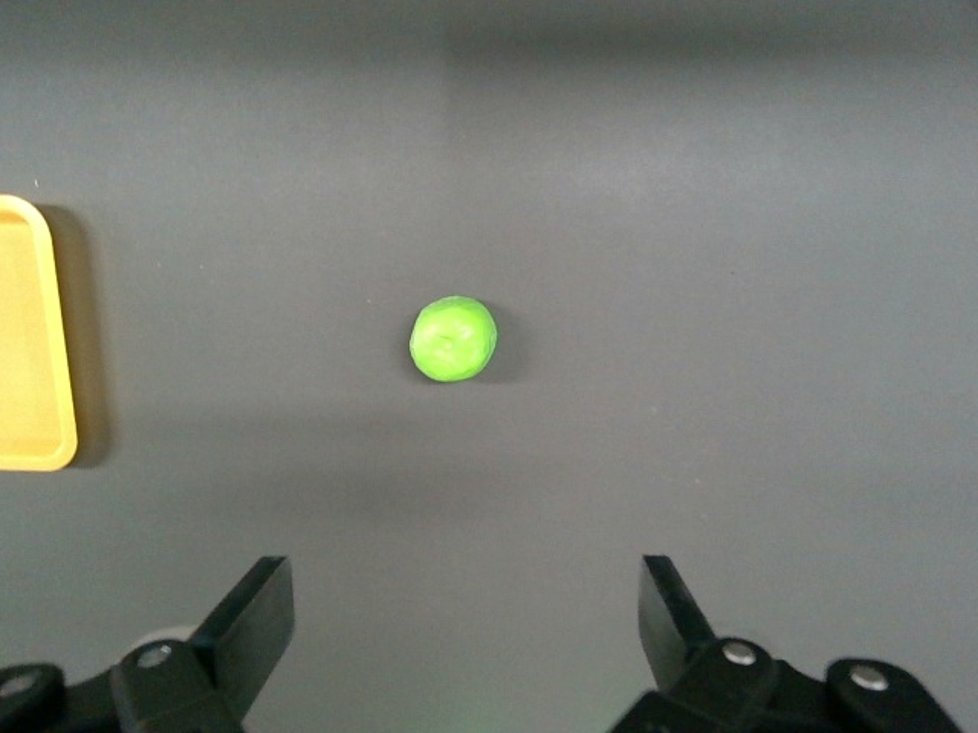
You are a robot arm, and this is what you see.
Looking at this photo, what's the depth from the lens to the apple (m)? I'd estimate 0.492 metres.
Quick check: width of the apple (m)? About 0.072 metres, judging by the image.
